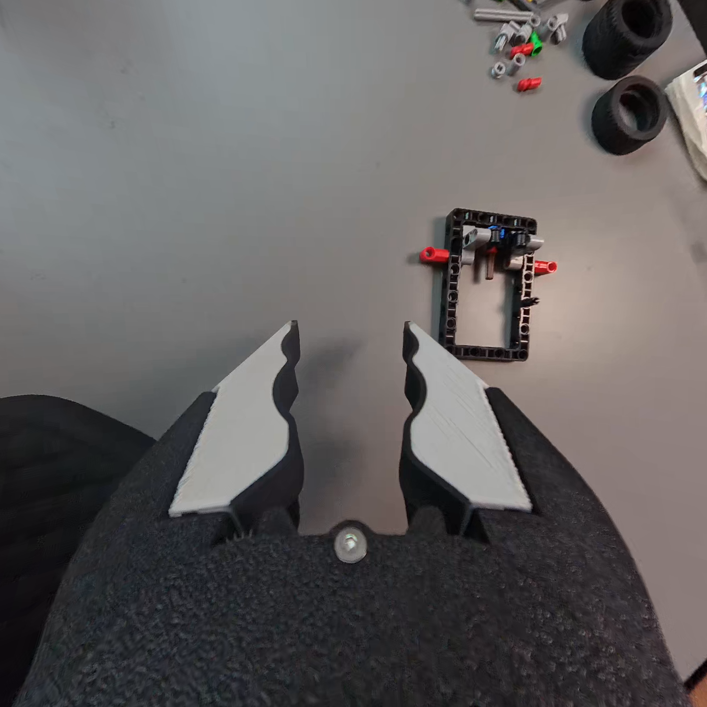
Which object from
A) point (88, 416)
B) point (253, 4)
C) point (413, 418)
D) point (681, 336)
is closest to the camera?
point (413, 418)

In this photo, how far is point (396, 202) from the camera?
180 millimetres

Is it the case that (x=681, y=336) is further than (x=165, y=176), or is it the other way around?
(x=681, y=336)

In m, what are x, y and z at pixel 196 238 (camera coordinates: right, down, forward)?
(-0.087, -0.063, 0.163)

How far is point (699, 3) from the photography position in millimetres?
214

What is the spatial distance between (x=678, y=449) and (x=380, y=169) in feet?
0.904

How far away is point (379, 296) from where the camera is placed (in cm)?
17.8

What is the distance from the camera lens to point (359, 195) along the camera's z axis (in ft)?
0.581

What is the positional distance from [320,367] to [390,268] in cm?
7.2

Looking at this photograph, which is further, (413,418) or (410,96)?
(410,96)

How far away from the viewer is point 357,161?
17.7cm

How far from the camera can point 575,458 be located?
195 millimetres

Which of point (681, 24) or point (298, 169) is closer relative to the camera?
point (298, 169)

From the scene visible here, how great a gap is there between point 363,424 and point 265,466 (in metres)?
0.111

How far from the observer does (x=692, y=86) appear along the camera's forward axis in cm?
19.6

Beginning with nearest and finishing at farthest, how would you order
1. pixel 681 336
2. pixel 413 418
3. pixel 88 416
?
1. pixel 413 418
2. pixel 88 416
3. pixel 681 336

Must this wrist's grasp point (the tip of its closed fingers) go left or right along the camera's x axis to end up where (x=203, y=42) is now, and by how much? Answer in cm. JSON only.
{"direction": "left", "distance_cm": 8.3}

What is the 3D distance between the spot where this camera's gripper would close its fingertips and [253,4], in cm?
19.4

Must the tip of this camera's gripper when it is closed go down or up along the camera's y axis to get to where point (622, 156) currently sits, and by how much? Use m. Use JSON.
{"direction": "up", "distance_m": 0.121}

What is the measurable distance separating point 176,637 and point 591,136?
0.307 meters

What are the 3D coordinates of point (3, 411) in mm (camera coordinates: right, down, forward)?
(-160, 27, 136)

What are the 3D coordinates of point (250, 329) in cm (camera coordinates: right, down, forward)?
(-5.8, -1.3, 16.7)

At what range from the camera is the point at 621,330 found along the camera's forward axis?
201mm

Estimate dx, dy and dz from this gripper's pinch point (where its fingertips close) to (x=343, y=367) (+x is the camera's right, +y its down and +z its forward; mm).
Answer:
(-6, 23, 22)

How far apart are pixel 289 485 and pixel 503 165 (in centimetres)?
22.4

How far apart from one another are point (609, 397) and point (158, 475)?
0.831ft

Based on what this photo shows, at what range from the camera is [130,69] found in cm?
15.9
